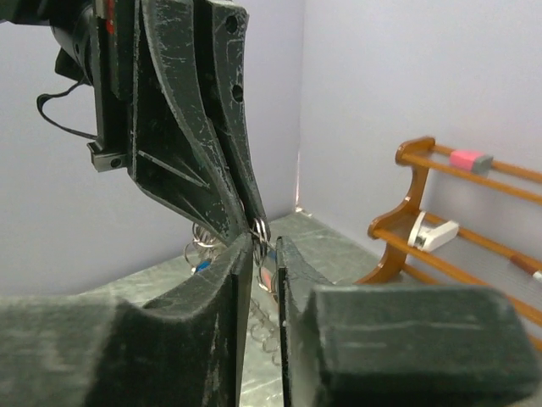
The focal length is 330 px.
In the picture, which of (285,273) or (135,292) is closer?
(285,273)

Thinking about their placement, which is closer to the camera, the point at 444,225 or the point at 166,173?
the point at 166,173

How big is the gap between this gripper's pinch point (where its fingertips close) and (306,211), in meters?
0.855

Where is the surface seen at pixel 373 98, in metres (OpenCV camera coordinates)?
(0.203, -0.217, 0.705)

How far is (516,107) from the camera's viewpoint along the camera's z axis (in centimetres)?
50.4

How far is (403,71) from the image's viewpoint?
634 mm

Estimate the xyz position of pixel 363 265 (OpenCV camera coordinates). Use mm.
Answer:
(198, 148, 762)

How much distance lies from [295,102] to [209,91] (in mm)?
734

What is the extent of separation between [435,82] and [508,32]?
0.124 m

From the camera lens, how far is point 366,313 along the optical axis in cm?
3.3

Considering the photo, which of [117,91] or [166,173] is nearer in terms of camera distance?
[117,91]

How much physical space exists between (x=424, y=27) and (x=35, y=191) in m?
0.743

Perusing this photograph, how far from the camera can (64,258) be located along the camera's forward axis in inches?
25.57

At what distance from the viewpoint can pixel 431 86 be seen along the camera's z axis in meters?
0.598

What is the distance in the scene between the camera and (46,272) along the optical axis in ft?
2.093

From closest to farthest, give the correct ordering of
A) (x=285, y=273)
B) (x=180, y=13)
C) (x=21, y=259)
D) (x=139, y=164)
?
1. (x=285, y=273)
2. (x=180, y=13)
3. (x=139, y=164)
4. (x=21, y=259)

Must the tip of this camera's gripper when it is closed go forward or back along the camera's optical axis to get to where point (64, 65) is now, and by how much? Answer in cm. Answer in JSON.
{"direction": "forward", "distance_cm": 7.8}

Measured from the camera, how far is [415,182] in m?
0.630

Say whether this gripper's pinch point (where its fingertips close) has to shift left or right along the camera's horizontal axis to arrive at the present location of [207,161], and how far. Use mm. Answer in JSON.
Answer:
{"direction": "left", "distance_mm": 30}

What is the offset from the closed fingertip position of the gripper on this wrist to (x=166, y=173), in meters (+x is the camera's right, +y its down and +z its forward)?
(-0.059, -0.032, 0.036)

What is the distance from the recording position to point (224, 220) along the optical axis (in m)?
0.165

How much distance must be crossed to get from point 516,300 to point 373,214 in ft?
1.242

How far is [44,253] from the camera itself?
2.046ft

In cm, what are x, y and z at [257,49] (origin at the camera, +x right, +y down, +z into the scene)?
(-4.6, -34.0, 74.4)

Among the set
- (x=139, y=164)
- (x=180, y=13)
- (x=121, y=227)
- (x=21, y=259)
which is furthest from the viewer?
(x=121, y=227)

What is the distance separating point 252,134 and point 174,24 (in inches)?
27.03

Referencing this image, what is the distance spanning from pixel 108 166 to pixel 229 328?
0.145 m
